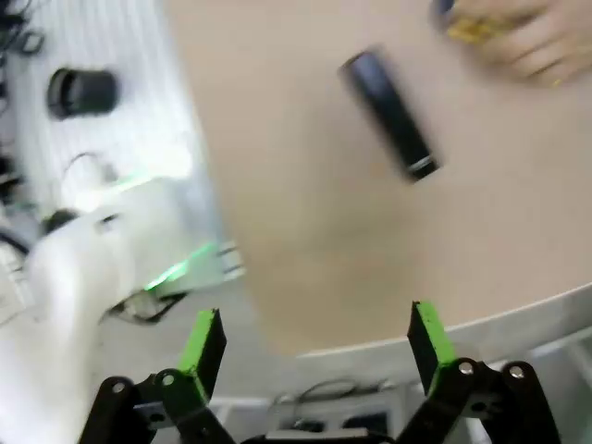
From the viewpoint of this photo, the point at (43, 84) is 48 centimetres away.
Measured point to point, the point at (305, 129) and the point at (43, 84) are 56 centimetres apart.
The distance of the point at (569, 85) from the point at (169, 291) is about 61 centimetres.
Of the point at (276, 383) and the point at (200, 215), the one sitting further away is the point at (276, 383).
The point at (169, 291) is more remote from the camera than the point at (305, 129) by 23 centimetres.
